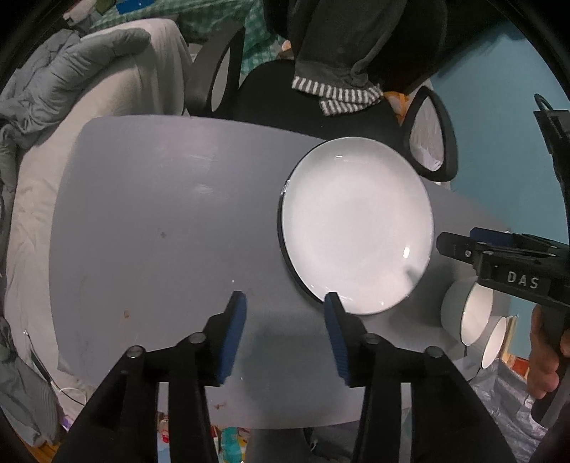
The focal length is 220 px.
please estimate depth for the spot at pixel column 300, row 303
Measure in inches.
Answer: 8.9 inches.
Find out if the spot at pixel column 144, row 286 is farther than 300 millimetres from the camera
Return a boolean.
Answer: False
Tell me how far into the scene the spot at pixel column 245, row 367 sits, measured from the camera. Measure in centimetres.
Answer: 21.4 centimetres.
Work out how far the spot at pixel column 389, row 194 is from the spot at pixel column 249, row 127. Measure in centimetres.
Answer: 17.6 centimetres.
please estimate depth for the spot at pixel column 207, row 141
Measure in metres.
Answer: 0.213 metres.
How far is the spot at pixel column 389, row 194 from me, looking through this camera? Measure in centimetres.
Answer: 22.5 centimetres.
